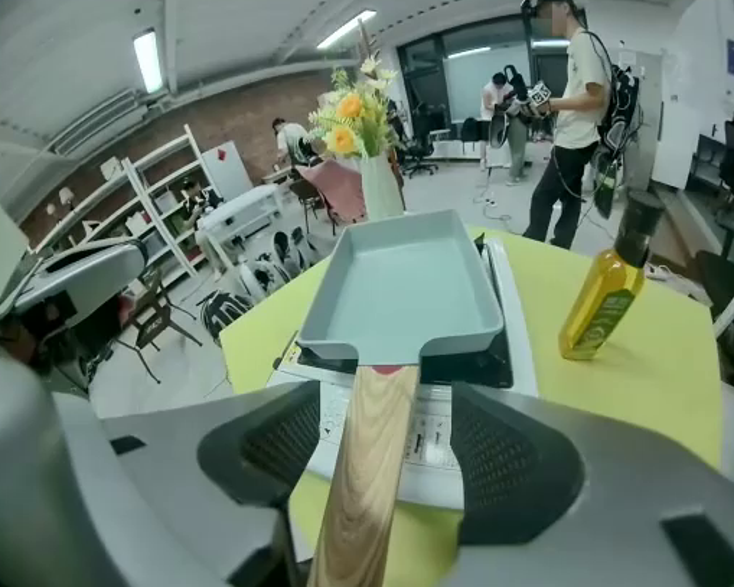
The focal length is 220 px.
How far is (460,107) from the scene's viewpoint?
9.743 feet

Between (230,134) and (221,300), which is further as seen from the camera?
(230,134)

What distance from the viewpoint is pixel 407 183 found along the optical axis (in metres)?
3.147

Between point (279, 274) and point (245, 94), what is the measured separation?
3.744 metres

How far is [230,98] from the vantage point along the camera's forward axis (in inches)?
100.93

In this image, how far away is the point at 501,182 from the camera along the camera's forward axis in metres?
2.407

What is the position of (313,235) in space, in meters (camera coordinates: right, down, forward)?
(-0.656, -0.694, 2.570)

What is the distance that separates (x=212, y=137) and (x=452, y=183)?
12.971 feet

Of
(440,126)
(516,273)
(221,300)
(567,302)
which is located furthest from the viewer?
(440,126)

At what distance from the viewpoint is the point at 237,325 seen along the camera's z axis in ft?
1.447

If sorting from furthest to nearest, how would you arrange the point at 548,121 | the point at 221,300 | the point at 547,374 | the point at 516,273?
the point at 548,121
the point at 221,300
the point at 516,273
the point at 547,374

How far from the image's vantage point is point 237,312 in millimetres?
1384

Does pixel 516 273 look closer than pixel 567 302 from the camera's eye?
No

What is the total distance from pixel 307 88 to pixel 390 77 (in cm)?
484.3

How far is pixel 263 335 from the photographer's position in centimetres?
39.8

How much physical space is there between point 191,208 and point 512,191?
411.1 centimetres

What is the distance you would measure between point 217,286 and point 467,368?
2904mm

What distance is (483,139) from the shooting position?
8.934 ft

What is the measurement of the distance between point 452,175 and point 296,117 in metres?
3.162

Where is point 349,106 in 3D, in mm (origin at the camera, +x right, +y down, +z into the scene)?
(-30, -265, 248)

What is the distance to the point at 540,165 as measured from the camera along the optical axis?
8.276 feet

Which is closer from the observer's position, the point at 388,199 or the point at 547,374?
the point at 547,374

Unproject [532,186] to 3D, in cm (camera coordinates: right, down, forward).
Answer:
(209.3, -133.7, 211.9)
